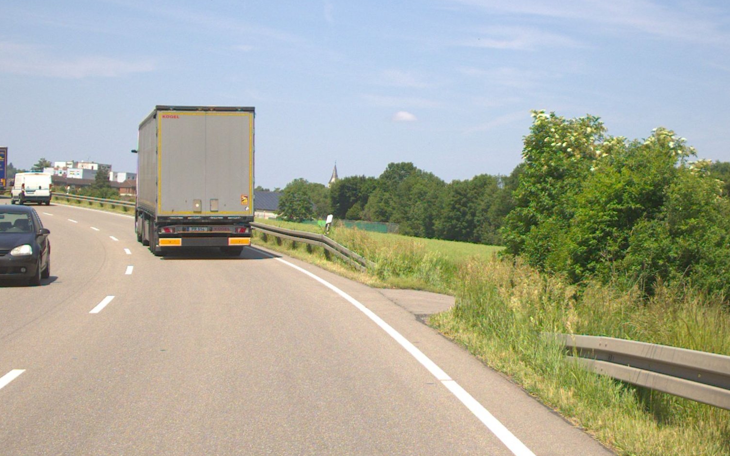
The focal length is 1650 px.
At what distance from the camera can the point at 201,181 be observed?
138 feet

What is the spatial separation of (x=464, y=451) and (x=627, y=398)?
6.97 feet

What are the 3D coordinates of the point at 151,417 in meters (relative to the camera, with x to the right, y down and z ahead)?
(-1.56, 1.37, 12.03)

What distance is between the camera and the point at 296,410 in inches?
490

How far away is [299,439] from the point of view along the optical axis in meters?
10.8

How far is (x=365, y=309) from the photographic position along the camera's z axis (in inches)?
937

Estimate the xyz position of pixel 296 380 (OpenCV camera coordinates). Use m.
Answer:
(-0.59, 1.32, 14.40)

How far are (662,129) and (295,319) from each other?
16330 mm

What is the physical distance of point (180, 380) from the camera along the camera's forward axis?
566 inches

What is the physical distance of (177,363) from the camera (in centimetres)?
1596

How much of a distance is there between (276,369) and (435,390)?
88.4 inches

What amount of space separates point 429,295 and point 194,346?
32.3 ft

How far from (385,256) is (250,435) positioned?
22.6 metres

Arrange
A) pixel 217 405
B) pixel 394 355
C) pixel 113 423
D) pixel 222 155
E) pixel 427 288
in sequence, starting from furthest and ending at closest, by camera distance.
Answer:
pixel 222 155
pixel 427 288
pixel 394 355
pixel 217 405
pixel 113 423

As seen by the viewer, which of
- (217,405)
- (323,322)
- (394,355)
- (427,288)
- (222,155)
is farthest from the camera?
(222,155)

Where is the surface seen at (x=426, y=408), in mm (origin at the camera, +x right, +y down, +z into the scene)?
(470, 1366, 12605)

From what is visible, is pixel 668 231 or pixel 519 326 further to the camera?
pixel 668 231

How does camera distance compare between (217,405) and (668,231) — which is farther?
(668,231)

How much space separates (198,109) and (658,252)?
1605 centimetres

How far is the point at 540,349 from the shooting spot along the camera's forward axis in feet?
48.9

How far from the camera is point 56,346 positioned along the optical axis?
17.8 meters

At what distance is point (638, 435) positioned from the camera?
1045cm

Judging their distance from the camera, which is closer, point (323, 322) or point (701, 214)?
point (323, 322)
